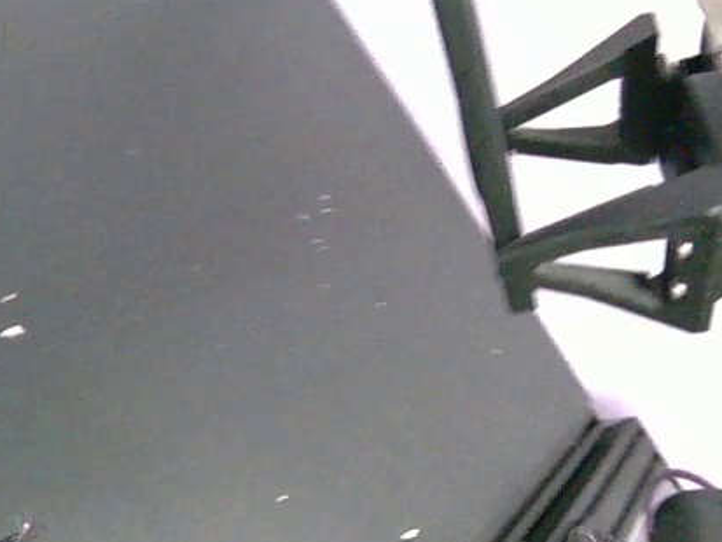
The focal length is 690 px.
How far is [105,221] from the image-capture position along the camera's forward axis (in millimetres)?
368

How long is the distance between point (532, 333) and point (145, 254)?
41.0cm

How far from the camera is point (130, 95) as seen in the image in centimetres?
43.6

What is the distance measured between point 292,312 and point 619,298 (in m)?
0.224

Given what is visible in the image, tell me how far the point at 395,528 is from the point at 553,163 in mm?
426

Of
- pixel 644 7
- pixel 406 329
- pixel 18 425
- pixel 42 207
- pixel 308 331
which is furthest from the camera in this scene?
pixel 644 7

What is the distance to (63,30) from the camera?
0.424 metres

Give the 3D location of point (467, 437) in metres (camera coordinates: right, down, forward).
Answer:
(0.078, 0.122, 0.501)

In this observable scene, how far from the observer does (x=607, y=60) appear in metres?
0.292

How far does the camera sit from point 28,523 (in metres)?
0.255

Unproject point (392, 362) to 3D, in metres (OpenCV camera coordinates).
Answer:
(0.022, 0.065, 0.484)

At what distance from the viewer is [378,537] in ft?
1.267

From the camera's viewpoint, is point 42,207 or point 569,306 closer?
point 42,207

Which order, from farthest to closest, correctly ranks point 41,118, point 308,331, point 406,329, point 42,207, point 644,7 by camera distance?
1. point 644,7
2. point 406,329
3. point 308,331
4. point 41,118
5. point 42,207

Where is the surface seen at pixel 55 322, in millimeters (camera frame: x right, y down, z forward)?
(-144, 24, 312)

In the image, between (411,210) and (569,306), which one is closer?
(411,210)

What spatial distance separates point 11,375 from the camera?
284 millimetres

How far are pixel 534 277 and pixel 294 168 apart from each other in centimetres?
29.4

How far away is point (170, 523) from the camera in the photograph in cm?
29.9

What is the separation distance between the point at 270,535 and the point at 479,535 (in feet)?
0.578

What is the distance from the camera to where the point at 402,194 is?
2.052ft

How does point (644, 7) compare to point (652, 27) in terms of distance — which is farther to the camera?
point (644, 7)

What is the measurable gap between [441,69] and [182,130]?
0.364 m
